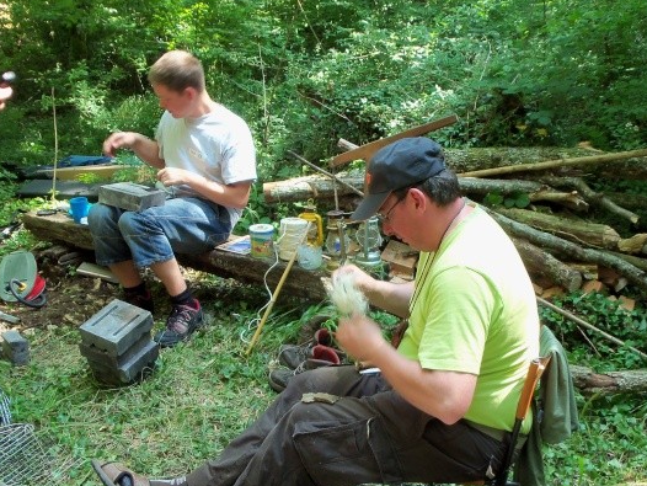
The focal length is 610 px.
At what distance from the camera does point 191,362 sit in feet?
12.7

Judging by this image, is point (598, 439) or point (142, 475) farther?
point (598, 439)

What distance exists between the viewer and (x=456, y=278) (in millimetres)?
1994

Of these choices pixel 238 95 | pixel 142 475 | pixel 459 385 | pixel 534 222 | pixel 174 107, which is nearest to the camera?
pixel 459 385

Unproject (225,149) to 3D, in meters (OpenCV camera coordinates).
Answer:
(-0.66, -0.63, 4.08)

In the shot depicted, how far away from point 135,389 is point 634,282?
3436mm

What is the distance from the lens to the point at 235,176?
4.08 m

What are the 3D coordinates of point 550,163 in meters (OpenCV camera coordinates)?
(1.84, -0.66, 5.09)

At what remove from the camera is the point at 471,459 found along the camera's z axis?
2.20 meters

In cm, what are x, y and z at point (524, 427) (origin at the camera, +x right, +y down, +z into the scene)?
(71, 65, 225)

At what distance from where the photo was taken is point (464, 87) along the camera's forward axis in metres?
6.12

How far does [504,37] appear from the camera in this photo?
22.4 ft

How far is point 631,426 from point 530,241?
1561 mm

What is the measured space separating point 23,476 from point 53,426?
39 cm

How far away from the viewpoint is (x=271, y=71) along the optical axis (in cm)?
831

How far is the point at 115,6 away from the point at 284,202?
5.18 m

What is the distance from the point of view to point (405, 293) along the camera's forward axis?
2.71 m

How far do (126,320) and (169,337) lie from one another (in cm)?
48

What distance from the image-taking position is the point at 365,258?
4108mm

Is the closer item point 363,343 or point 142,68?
point 363,343

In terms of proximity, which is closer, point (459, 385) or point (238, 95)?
point (459, 385)

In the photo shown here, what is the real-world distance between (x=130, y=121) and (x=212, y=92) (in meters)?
1.13

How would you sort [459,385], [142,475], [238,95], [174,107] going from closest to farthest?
[459,385], [142,475], [174,107], [238,95]
